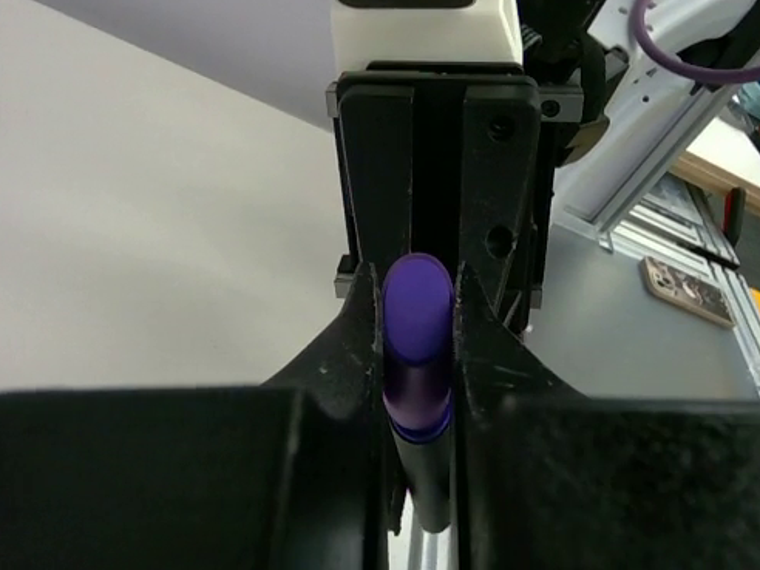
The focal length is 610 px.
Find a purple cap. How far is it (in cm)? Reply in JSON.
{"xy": [416, 285], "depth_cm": 11.9}
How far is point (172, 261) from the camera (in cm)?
52.1
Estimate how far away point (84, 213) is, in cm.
51.5
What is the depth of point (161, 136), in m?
0.62
